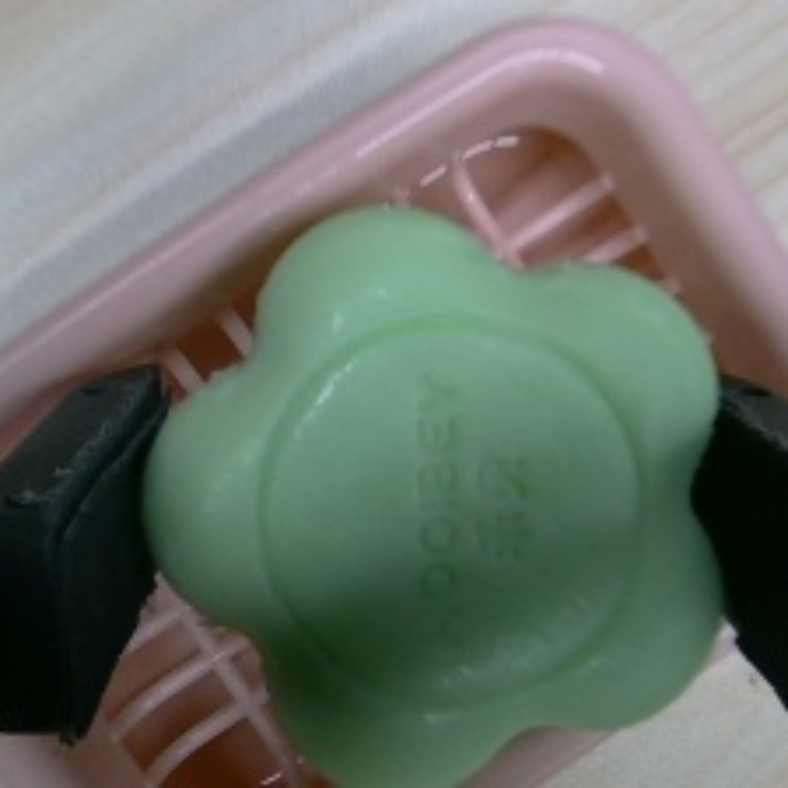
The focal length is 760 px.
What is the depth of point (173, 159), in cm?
12.7
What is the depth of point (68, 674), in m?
0.07
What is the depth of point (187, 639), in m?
0.11
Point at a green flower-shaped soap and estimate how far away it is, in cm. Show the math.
Position in the image: (446, 474)
Edges: (148, 505), (691, 488)
Span in the image = √((691 − 148)² + (505 − 488)²) = 543 px
Real span ≈ 5.4 cm
Depth = focal length × real span ÷ span in the image = 760 × 5.4 ÷ 543 = 7.6 cm
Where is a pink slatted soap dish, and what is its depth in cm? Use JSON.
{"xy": [586, 89], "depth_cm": 10.0}
